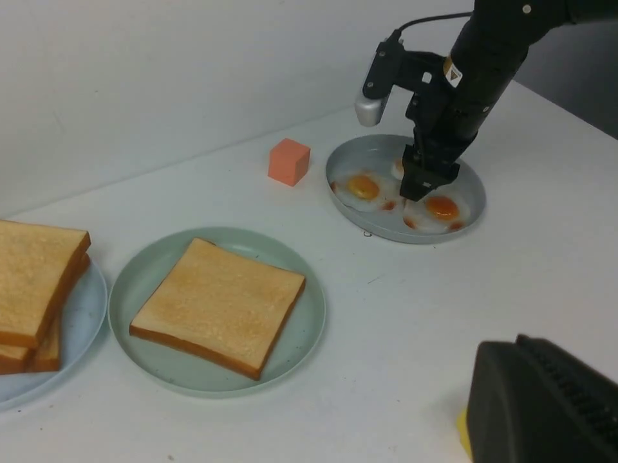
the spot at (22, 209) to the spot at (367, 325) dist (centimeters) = 36.5
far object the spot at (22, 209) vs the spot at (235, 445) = spot at (22, 209)
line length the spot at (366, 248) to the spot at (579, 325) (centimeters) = 21.6
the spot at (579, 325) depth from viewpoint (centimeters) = 57.0
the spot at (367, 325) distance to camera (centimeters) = 53.3
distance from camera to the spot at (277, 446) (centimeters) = 43.6
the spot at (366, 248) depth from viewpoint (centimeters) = 61.1
